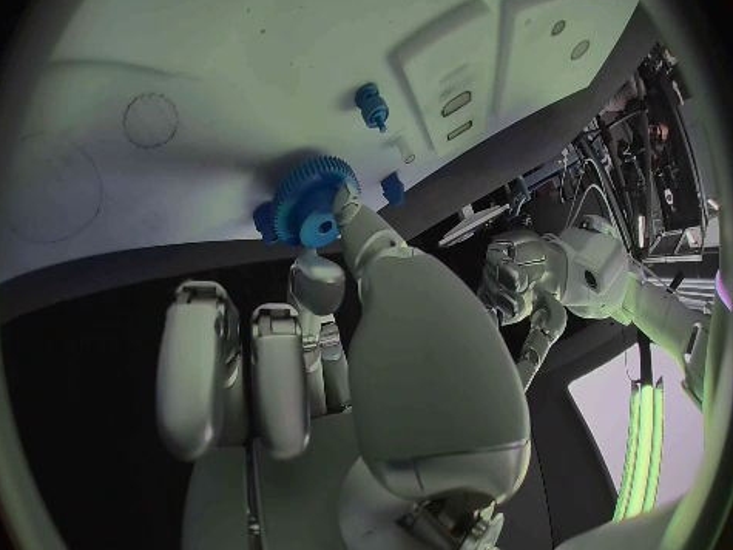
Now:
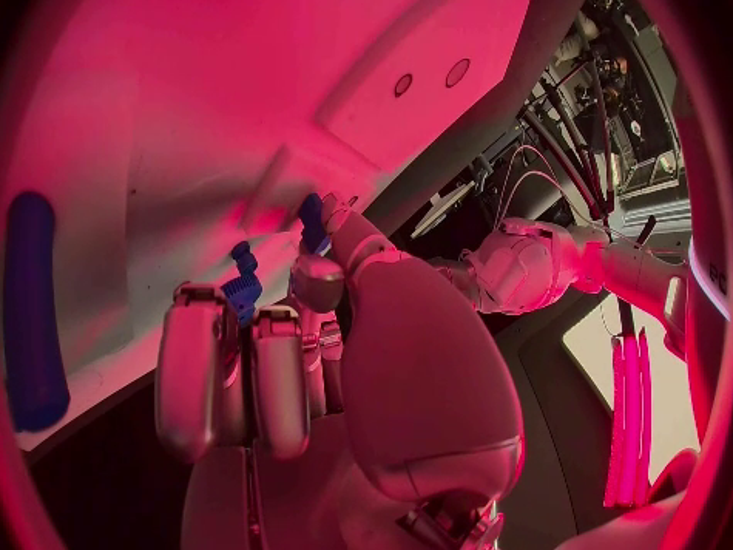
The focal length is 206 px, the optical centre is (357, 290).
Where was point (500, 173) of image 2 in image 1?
[535, 204]
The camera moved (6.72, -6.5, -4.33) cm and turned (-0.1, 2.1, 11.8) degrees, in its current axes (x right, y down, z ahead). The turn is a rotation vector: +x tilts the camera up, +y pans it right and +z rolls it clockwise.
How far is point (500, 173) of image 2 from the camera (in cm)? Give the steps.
In image 1: (535, 204)
Lens distortion: too large to triangulate
Depth by eye ≈ 110.2 cm
